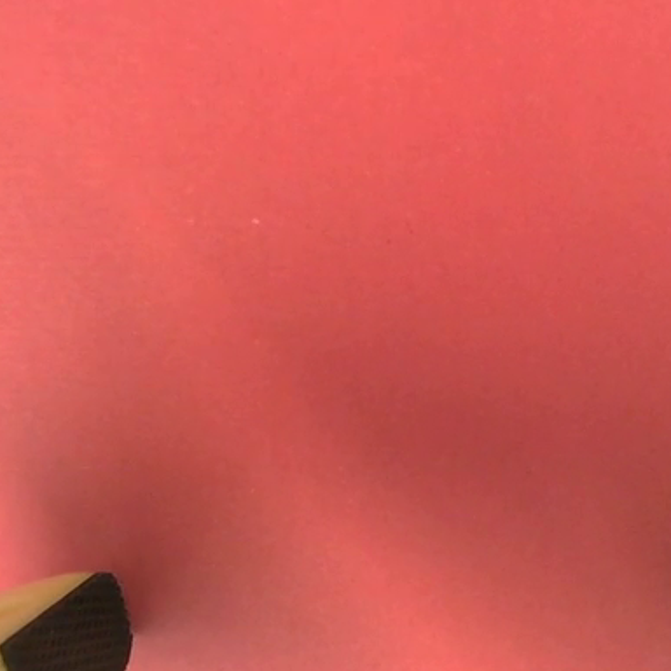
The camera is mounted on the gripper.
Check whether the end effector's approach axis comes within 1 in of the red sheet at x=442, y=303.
no
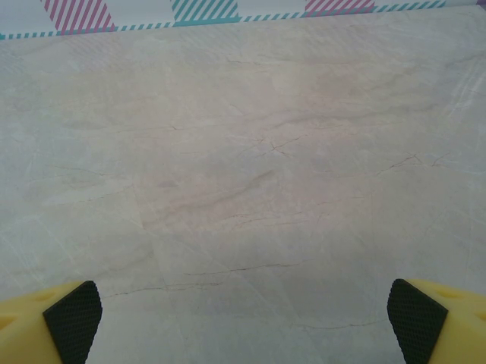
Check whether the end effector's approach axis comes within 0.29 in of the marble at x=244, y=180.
no
